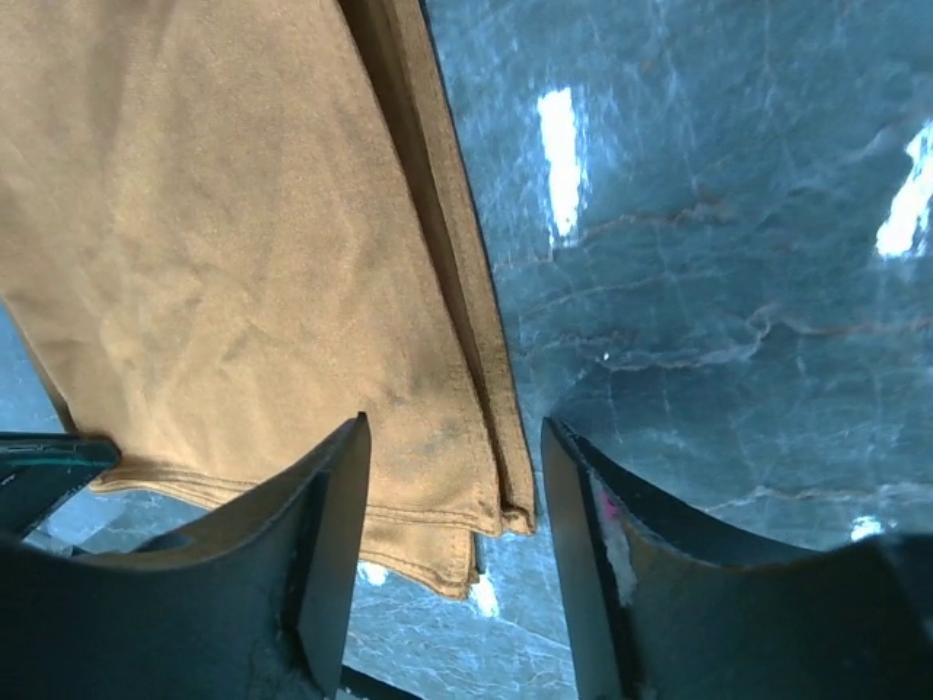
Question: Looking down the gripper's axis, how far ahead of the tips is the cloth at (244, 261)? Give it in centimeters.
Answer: 6.0

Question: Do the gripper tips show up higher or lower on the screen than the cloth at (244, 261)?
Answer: lower

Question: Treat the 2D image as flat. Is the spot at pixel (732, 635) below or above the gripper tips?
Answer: below

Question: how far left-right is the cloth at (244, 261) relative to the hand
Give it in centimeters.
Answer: left 6.8

